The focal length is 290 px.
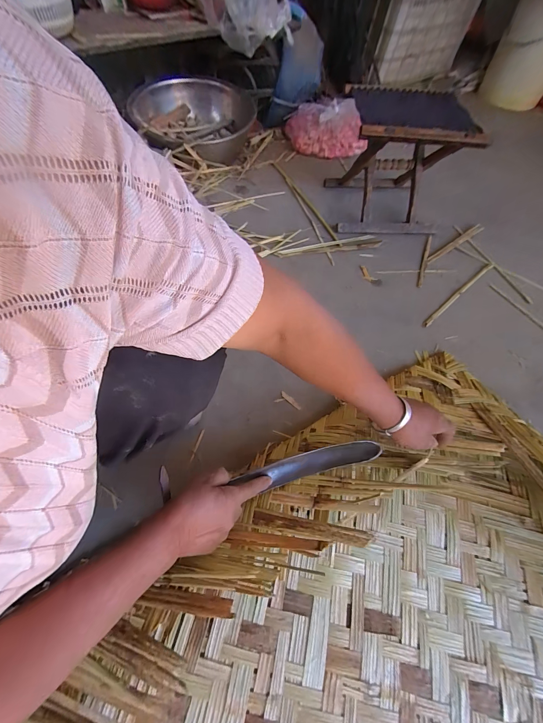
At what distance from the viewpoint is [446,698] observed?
1.239 ft

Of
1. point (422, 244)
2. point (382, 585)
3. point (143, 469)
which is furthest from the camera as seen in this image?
point (422, 244)

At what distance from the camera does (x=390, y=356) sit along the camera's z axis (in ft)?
2.08

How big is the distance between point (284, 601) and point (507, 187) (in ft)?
3.79

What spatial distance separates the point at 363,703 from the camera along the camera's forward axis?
0.37 metres

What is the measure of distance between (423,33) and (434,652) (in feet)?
5.53

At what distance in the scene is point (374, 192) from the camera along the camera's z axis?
0.92 meters

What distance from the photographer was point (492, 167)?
83.1cm

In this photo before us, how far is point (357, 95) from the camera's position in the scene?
67.2cm

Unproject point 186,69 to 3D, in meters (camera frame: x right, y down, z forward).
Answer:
(-0.273, -0.941, 0.935)

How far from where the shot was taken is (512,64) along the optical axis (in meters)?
1.04

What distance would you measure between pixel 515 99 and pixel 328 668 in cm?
181.6

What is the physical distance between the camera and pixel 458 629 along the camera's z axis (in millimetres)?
412

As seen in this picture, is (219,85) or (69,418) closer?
(69,418)

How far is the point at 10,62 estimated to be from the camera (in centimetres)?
8.5

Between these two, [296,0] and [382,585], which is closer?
[382,585]

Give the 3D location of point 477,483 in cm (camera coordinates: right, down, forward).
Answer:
(35.5, 21.1, 50.2)

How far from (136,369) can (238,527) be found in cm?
32.5

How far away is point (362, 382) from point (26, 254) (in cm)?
32.1

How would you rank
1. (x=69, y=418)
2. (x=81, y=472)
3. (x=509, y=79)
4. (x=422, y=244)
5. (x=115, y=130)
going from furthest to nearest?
(x=509, y=79) → (x=422, y=244) → (x=81, y=472) → (x=69, y=418) → (x=115, y=130)

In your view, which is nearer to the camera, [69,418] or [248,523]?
[69,418]

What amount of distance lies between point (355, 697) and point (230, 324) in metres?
0.51

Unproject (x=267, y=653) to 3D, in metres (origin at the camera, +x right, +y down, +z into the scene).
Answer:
(-0.005, 0.390, 0.389)
